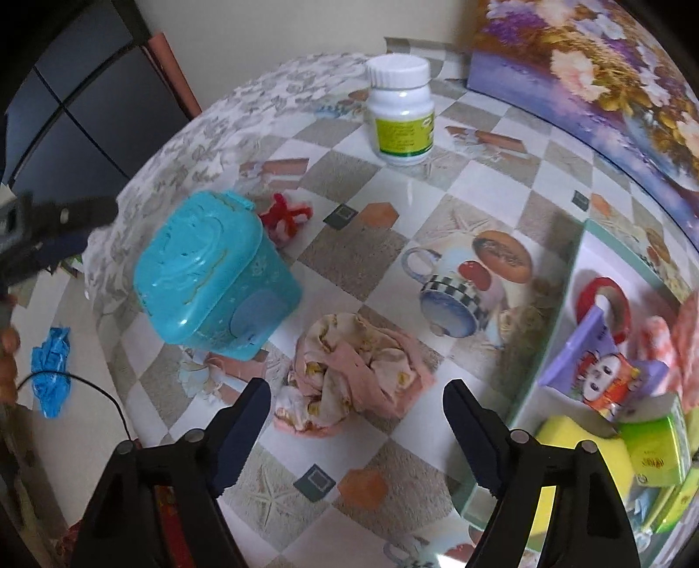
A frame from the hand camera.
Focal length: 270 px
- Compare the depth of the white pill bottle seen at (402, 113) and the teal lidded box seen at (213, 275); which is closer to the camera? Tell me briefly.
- The nearer one is the teal lidded box.
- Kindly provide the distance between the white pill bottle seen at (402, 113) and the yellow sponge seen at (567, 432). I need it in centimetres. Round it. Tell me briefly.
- 24 centimeters
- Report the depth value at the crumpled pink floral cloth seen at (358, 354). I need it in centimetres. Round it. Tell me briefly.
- Maybe 15 centimeters.
